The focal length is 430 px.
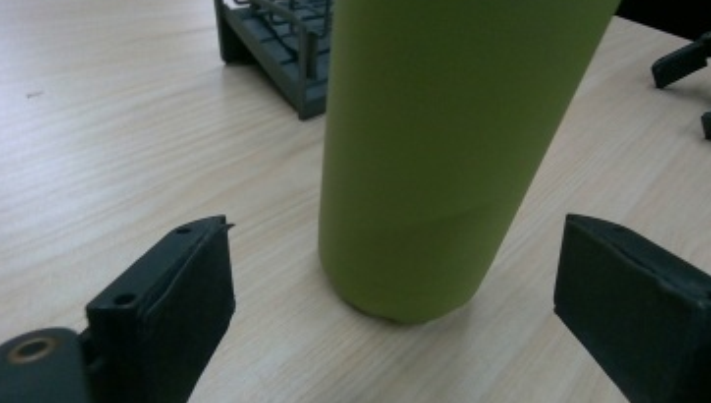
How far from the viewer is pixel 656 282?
0.068 meters

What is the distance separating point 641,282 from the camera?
0.234 ft

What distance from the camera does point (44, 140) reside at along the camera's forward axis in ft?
0.734

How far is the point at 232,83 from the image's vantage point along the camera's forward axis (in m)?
0.293

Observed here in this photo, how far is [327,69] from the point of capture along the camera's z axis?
280mm

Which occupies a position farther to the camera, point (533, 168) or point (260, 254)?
point (260, 254)

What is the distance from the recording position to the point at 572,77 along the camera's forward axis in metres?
0.103

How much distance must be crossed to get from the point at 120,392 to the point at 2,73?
0.967 feet

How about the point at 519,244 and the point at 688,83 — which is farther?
the point at 688,83

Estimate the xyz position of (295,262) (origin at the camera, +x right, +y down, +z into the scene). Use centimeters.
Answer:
(-2.6, 2.6, 18.3)

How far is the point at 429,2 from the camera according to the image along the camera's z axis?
3.44 inches

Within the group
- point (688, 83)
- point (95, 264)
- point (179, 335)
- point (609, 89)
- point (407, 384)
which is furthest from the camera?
point (688, 83)

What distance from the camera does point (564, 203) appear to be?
0.773 ft

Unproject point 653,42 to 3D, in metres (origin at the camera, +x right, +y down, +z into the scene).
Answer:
(0.344, -0.184, 0.486)

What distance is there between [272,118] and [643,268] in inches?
8.93

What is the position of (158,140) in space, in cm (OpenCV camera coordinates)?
(-10.8, -3.3, 23.5)

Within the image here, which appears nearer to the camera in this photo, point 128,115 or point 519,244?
point 519,244

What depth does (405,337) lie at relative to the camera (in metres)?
0.161

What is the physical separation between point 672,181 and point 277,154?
0.246m

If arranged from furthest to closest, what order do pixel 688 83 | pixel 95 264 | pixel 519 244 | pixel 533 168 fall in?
pixel 688 83
pixel 519 244
pixel 95 264
pixel 533 168

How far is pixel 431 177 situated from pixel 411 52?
3.4 cm

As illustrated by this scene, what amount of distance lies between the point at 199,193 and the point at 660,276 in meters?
0.188

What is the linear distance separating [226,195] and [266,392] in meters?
0.101
